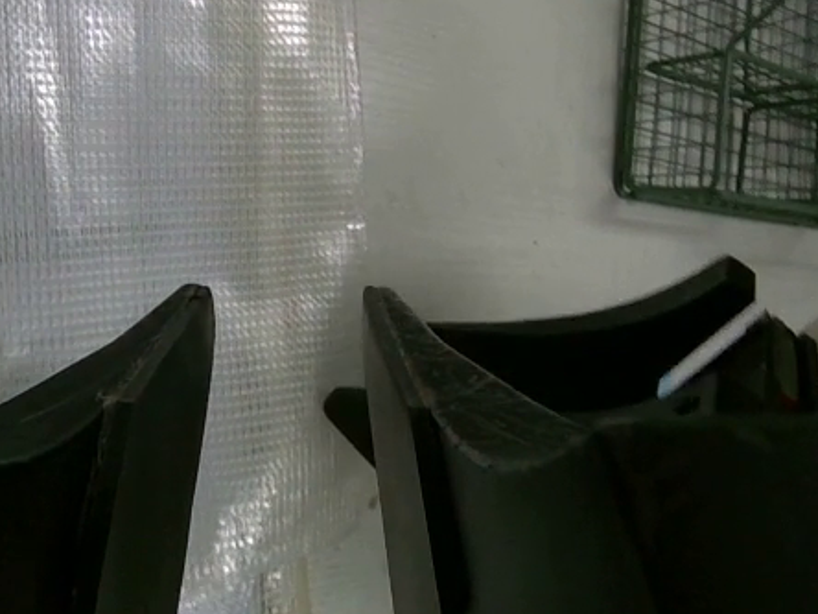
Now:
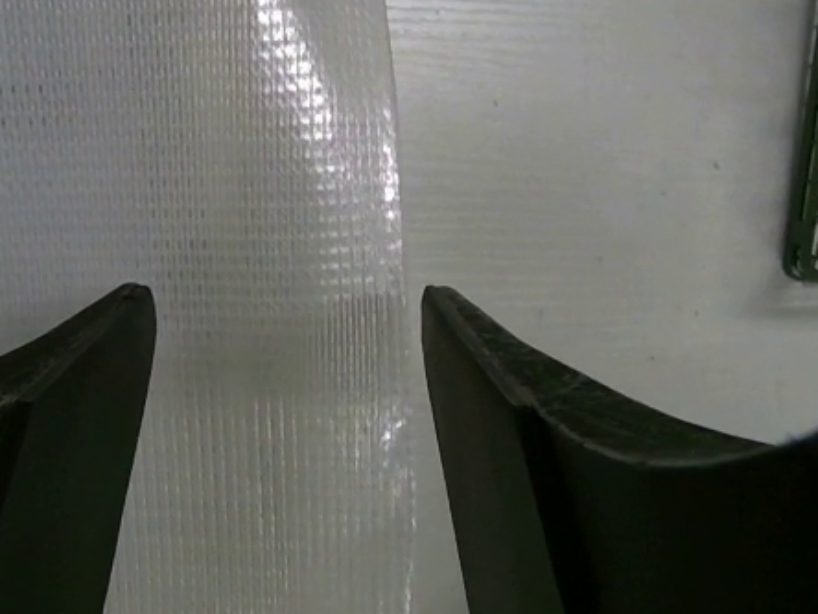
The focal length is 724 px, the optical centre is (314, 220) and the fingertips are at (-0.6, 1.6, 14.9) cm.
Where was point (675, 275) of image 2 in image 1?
[547, 182]
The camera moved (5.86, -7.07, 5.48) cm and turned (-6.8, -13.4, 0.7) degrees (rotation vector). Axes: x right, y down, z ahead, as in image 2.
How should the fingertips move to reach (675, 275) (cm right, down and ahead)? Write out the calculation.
Same point in image 1: (547, 182)
Lens distortion: small
Without the rotation = (547, 182) rotated by (6.8, 13.4, -0.7) degrees = (757, 81)
Disparity in y = 81 − 275 = -194 px
Pixels from centre = 81 − 220 = -139 px
Depth = (focal length × move down − pixels from centre × move ahead) ÷ disparity = (724 × (-7.07) − (-139) × 5.48) ÷ (-194) = (-5118.68 − (-761.72)) ÷ (-194) = -4356.96 ÷ (-194) = 22.5 cm
Right of the camera = (x − centre x) × depth ÷ focal length = (675 − 314) × 22.5 ÷ 724 = 11.2 cm
Down from the camera = (y − centre y) × depth ÷ focal length = (275 − 220) × 22.5 ÷ 724 = 1.7 cm
Offset = (right, down, depth) − fingertips = (11.2, 1.7, 22.5) − (-0.6, 1.6, 14.9) = (11.8, 0.1, 7.6) cm
Would closing now pinch that exact spot? no
